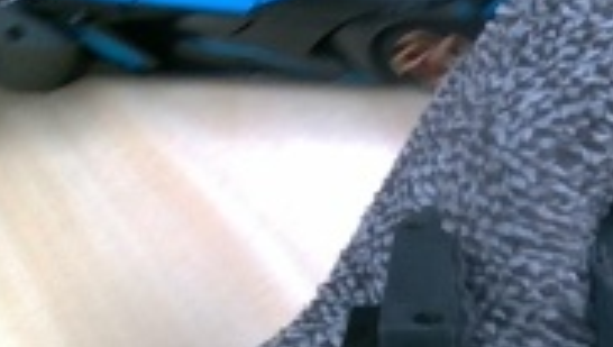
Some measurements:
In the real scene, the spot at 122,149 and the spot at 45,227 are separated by 2 centimeters, point to point.
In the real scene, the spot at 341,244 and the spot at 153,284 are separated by 4 centimeters, point to point.
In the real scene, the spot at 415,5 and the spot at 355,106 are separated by 3 centimeters, point to point.
